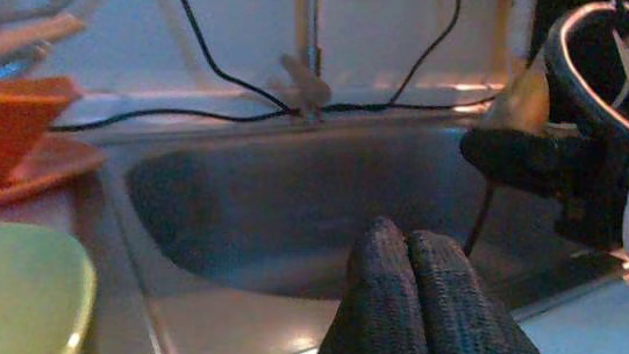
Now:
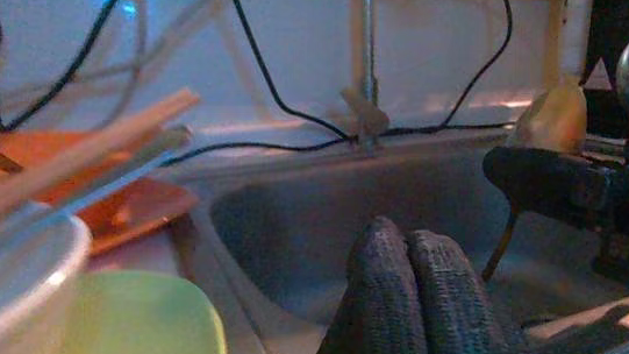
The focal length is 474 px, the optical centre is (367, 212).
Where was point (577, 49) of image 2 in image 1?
[523, 33]
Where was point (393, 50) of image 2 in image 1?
[339, 22]
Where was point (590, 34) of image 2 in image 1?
[536, 18]
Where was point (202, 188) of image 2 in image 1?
[122, 151]
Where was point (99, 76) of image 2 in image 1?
[7, 21]
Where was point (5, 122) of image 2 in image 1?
out of view
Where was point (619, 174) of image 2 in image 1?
moved
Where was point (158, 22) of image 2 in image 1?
out of view
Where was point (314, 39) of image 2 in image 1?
[254, 2]
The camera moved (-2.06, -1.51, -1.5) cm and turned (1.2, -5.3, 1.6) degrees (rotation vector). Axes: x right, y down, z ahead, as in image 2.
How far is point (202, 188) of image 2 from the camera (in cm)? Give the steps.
Same point in image 1: (122, 151)
Lens distortion: small
Without the rotation = (122, 151) rotated by (-1.2, 5.3, -1.6) degrees = (174, 169)
Shift in x = 174 - 202 = -28 px
Pixels from centre = 174 - 367 = -193 px
Depth = (focal length · move right - pixels from centre · move ahead) / shift = (474 · (-2.06) - (-193) · (-1.5)) / (-28) = (-976.44 - 289.5) / (-28) = -1265.94 / (-28) = 45.2 cm
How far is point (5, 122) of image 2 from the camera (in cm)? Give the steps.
Same point in image 1: out of view, so can't triangulate
Depth by eye ≈ 43.3 cm
